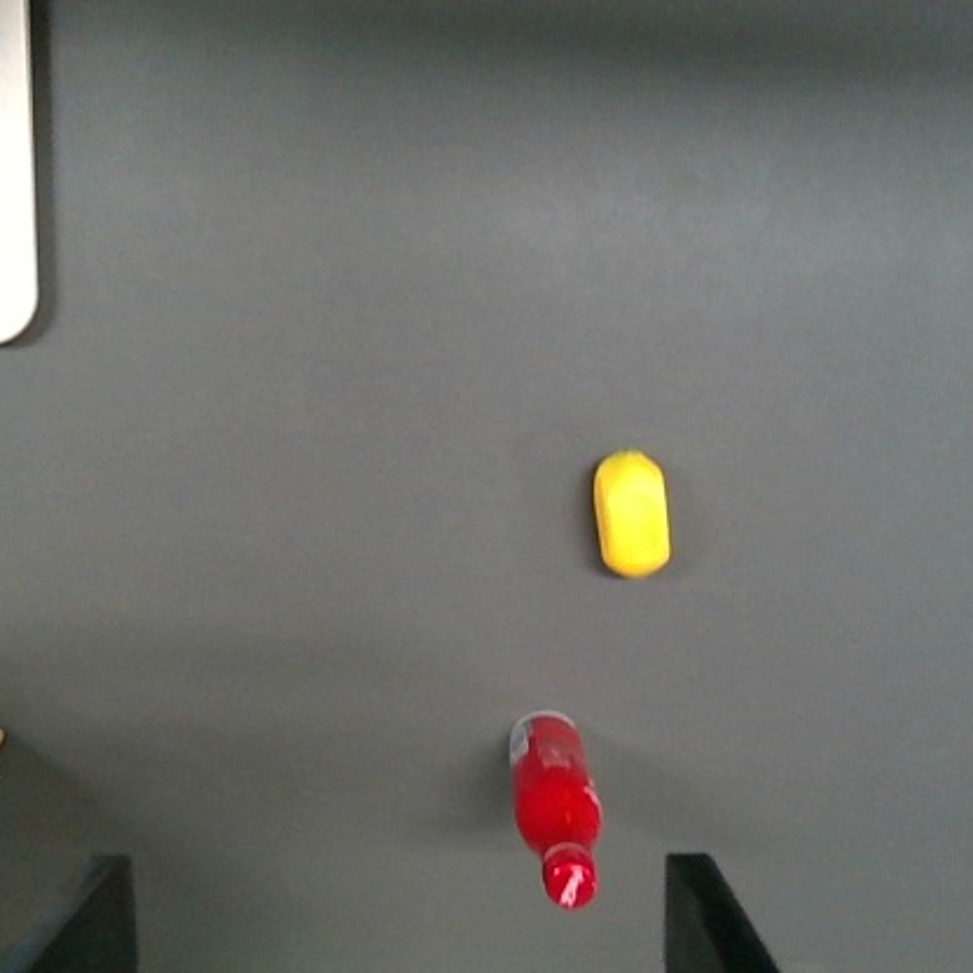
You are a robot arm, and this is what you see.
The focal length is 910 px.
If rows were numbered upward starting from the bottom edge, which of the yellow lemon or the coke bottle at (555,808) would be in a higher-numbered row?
the yellow lemon

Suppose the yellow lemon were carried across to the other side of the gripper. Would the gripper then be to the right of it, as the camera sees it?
yes

